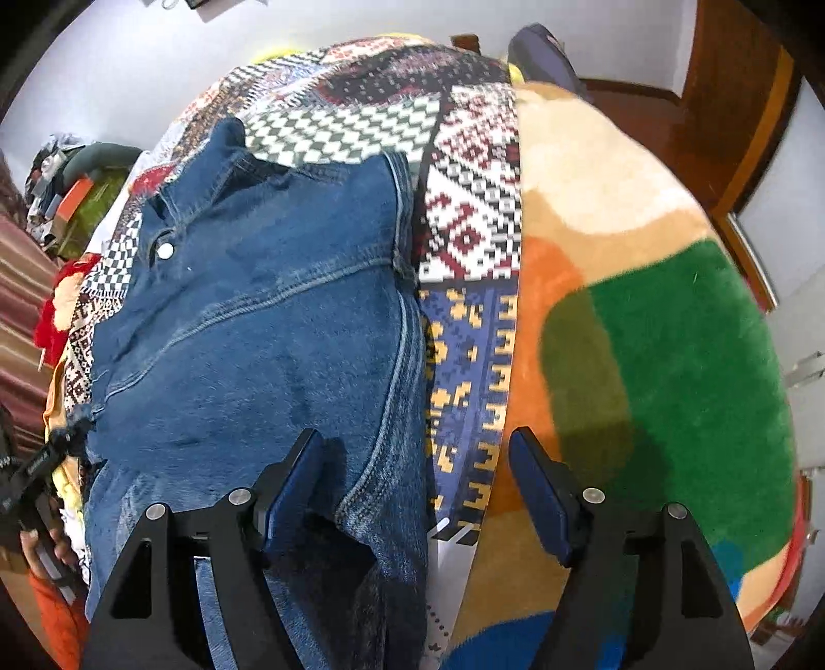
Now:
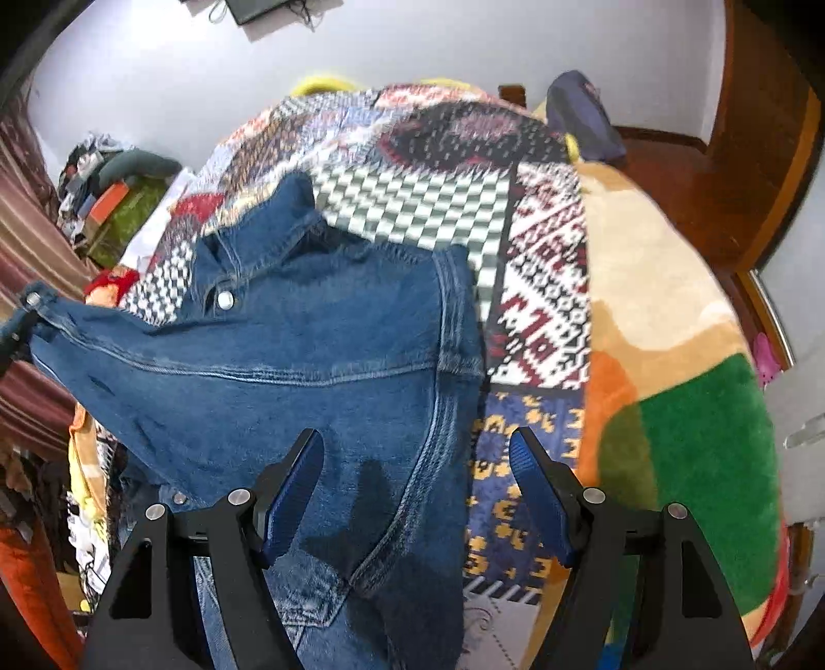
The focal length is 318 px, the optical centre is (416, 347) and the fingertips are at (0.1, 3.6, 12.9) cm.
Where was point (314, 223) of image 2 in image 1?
[241, 158]
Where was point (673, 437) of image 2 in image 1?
[640, 326]
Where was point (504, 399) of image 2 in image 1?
[425, 297]
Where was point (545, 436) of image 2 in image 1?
[473, 332]
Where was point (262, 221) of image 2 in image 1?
[196, 168]
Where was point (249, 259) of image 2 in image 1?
[185, 206]
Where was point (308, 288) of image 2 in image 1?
[237, 222]
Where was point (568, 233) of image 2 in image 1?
[498, 134]
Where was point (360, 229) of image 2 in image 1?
[288, 161]
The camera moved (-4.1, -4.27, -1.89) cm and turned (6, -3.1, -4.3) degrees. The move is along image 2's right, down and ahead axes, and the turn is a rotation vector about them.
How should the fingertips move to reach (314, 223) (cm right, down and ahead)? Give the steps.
Same point in image 1: (241, 158)
Lens distortion: too large to triangulate
Depth by eye: about 25.7 cm
Right of the camera: about -9.0 cm
Down from the camera: about -11.0 cm
From the fingertips = (right, down, depth) - fingertips = (-9.0, -11.0, 25.7) - (0.1, 3.6, 12.9) = (-9.1, -14.6, 12.8) cm
Between the fingers? no
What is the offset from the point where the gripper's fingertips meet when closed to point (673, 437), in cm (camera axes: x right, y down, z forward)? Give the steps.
Same point in image 1: (640, 326)
Lens distortion: too large to triangulate
Depth by eye: about 13.9 cm
Right of the camera: about 15.6 cm
Down from the camera: about 5.5 cm
From the fingertips = (right, down, depth) - fingertips = (15.6, 5.5, 13.9) - (0.1, 3.6, 12.9) = (15.5, 1.9, 1.0) cm
Between the fingers? no
